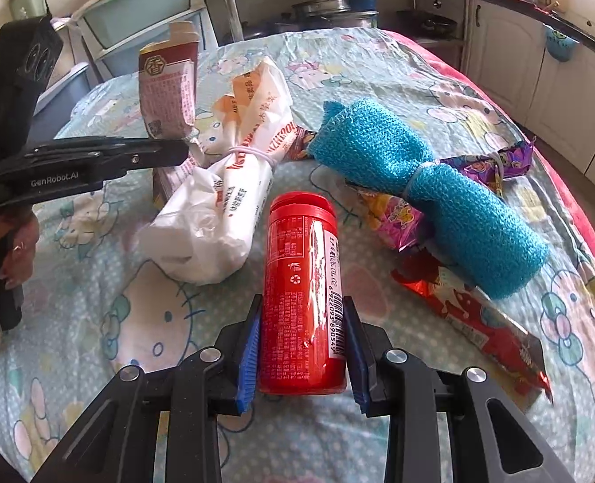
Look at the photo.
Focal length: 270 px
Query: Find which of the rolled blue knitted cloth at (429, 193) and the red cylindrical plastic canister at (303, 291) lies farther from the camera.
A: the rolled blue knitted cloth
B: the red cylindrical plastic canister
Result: A
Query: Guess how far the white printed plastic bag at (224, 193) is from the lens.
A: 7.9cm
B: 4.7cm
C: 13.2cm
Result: C
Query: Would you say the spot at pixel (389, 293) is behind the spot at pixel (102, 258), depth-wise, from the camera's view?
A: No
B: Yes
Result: A
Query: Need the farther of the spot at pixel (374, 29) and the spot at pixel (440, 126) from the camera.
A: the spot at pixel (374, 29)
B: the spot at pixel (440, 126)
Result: A
